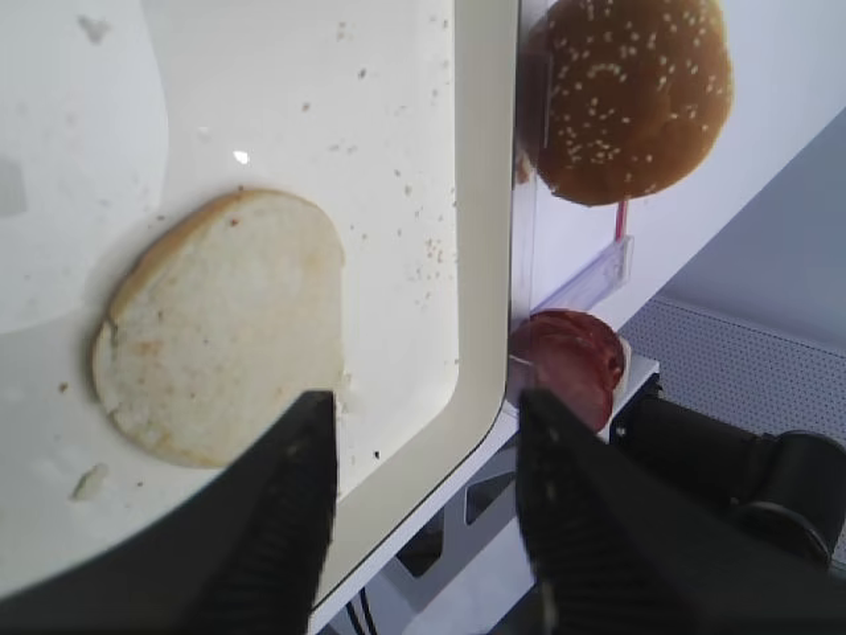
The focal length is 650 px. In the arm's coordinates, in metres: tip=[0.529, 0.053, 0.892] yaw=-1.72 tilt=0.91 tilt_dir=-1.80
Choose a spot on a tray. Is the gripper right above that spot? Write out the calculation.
Tray: pixel (362, 109)
Spot straight below the gripper: (128, 295)
Error right in the image ≈ 0.093 m
Error up in the image ≈ 0.037 m
Image right, in the arm's axes = (cos(yaw), sin(yaw)) = (cos(-1.72), sin(-1.72)) = (-0.149, -0.989)
Image up, in the arm's axes = (-sin(yaw), cos(yaw)) = (0.989, -0.149)
Move = error right × image right + error up × image up = 0.093 × (-0.149, -0.989) + 0.037 × (0.989, -0.149) = (0.023, -0.097) m
Goal = tip + move = (0.529, 0.053) + (0.023, -0.097) = (0.552, -0.044) m
Length of the move = √(0.023² + (-0.097)²) = 0.100 m
Lined up (within 0.02 m)? 0.100 ≥ 0.02, so no
